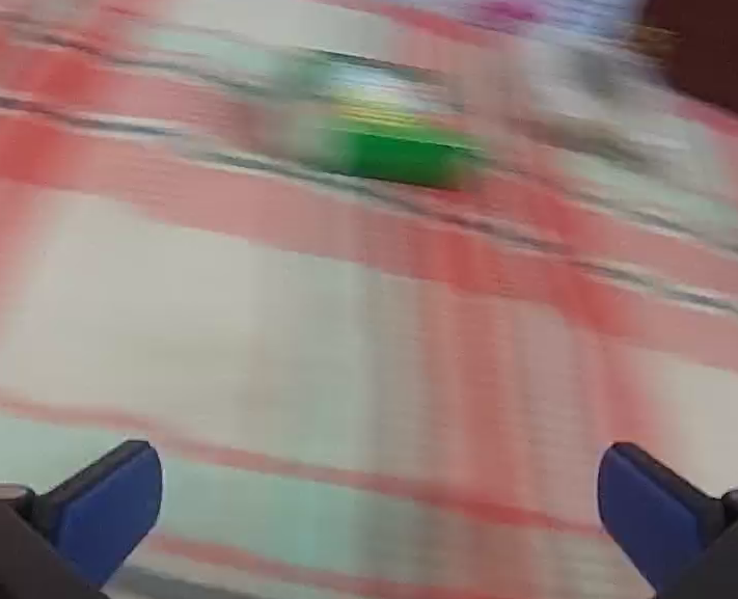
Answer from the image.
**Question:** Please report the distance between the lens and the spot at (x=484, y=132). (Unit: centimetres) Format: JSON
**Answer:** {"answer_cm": 33.0}

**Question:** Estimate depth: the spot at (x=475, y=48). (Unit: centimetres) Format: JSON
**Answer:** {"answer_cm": 39.8}

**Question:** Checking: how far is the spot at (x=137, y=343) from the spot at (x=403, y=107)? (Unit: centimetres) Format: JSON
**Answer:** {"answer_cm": 14.2}

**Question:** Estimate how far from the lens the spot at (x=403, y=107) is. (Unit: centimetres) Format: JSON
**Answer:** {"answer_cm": 28.1}

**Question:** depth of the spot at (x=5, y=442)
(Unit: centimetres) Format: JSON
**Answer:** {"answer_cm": 15.3}

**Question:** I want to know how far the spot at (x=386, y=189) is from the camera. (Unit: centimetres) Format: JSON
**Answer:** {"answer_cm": 27.2}

